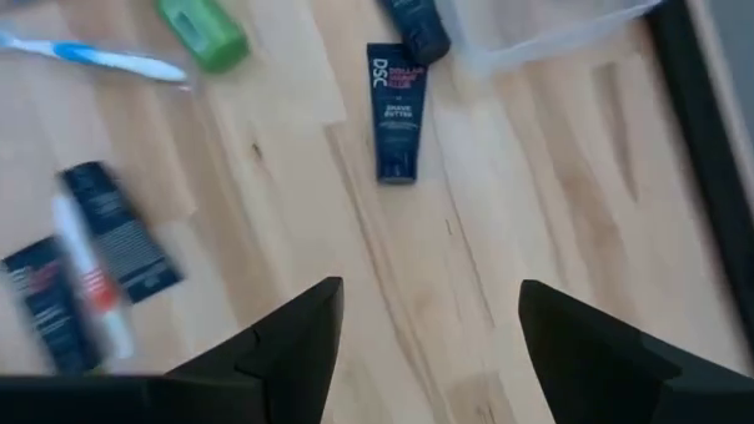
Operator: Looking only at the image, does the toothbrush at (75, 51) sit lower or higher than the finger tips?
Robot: In the image, the toothbrush at (75, 51) appears higher than the finger tips.
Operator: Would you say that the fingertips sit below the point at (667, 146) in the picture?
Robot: Yes.
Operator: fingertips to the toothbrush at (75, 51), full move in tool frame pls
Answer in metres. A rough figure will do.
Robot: Move the gripper 0.24 meters left, 0.07 meters up and 0.21 meters forward.
